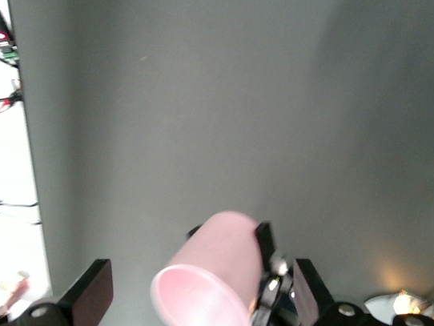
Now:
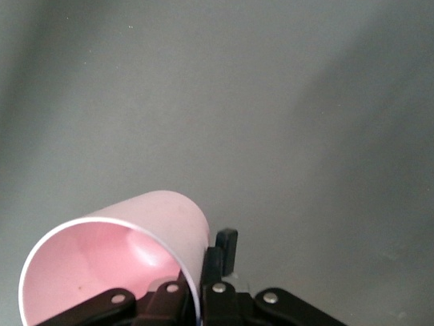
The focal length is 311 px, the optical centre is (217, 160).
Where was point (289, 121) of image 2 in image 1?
[307, 87]
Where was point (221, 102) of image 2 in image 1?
[241, 92]
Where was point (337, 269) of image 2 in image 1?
[395, 198]
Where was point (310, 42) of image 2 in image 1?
[302, 11]
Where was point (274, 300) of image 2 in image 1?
on the gripper
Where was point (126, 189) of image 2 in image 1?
[189, 187]
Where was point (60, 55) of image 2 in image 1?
[98, 101]
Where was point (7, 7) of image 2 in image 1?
[46, 79]
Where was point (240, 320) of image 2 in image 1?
on the gripper
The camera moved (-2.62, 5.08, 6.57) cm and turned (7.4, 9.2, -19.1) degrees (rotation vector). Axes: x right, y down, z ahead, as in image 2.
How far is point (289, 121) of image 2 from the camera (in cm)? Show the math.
Match in image 1: (307, 87)
Lens distortion: small
With the camera's turn undone = (307, 87) rotated by (-7.4, -9.2, 19.1) degrees = (266, 153)
Parallax in y = 153 - 121 = 32 px
Pixels from centre = 153 - 160 = -7 px
Depth = (focal length · move down - pixels from centre · move ahead) / parallax = (311 · 5.08 - (-7) · 6.57) / 32 = (1579.88 - (-45.99)) / 32 = 1625.87 / 32 = 50.8 cm
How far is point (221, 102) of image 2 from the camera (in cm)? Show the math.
Match in image 1: (241, 92)
Lens distortion: small
With the camera's turn undone = (241, 92) rotated by (-7.4, -9.2, 19.1) degrees = (206, 136)
Parallax in y = 136 - 102 = 34 px
Pixels from centre = 136 - 160 = -24 px
Depth = (focal length · move down - pixels from centre · move ahead) / parallax = (311 · 5.08 - (-24) · 6.57) / 34 = (1579.88 - (-157.68)) / 34 = 1737.56 / 34 = 51.1 cm
